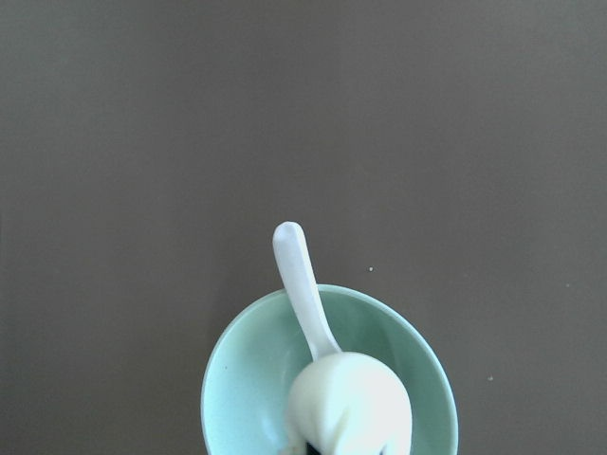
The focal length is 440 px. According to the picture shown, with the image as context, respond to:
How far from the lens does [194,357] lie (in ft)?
0.998

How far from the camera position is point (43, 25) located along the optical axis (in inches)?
14.45

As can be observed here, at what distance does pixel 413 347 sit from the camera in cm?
22.8

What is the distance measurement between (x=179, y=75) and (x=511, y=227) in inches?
9.93

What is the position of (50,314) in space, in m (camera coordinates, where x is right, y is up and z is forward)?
(-0.197, -0.069, 0.340)

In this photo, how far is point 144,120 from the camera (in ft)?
1.088

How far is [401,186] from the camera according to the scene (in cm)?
27.7

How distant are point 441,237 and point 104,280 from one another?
0.800 feet

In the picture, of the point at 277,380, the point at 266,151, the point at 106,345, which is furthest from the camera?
the point at 106,345

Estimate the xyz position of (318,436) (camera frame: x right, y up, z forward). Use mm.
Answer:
(5, -73, 153)

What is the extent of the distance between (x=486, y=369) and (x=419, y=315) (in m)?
0.047

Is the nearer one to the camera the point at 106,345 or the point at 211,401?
the point at 211,401

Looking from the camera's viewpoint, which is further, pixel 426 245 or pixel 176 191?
pixel 176 191

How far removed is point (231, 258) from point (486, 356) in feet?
0.564

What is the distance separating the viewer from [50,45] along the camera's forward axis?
14.28 inches

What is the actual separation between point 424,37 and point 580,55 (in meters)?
0.091

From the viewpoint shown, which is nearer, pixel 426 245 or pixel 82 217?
pixel 426 245

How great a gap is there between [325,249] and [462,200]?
90mm

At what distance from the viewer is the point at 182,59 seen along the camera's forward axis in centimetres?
32.7

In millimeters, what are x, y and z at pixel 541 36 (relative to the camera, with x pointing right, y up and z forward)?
(142, 114, 262)

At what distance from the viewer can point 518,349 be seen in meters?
0.252

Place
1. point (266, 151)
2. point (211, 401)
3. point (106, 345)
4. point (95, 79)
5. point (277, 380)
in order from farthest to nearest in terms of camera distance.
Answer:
point (95, 79) → point (106, 345) → point (266, 151) → point (277, 380) → point (211, 401)

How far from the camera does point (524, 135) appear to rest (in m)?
0.260
